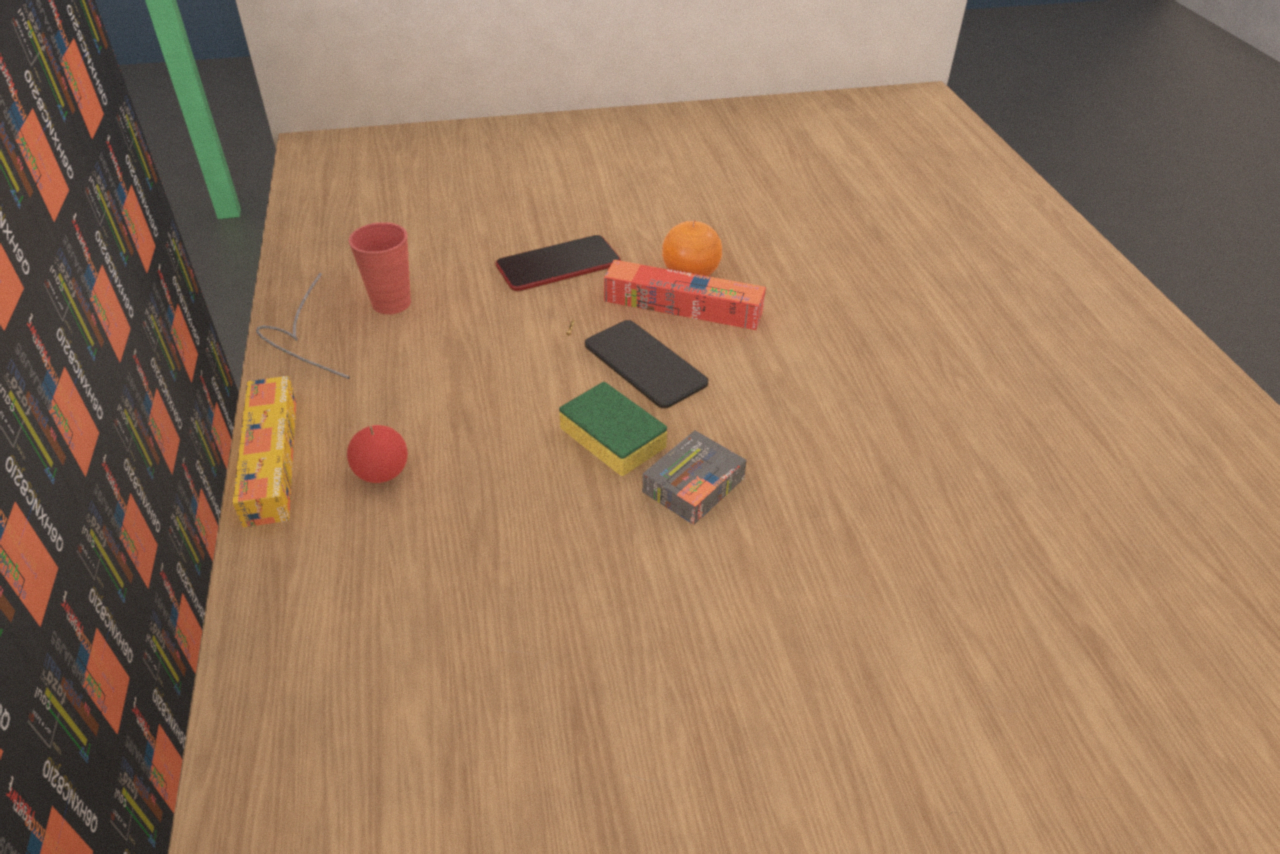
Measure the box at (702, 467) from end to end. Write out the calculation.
Real size ≈ 9.0 cm
Edge pixels: (662, 504), (724, 447)
Apparent size = √((724 − 662)² + (504 − 447)²) = 84 px
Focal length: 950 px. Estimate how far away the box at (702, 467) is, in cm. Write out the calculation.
Depth = focal length × real size / apparent size = 950 × 9.0 / 84 = 101.8 cm
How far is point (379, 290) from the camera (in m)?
1.16
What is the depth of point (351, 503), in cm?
96.1
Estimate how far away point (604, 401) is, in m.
1.03
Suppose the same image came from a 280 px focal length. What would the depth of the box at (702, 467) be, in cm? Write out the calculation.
Depth = focal length × real size / apparent size = 280 × 9.0 / 84 = 30.0 cm
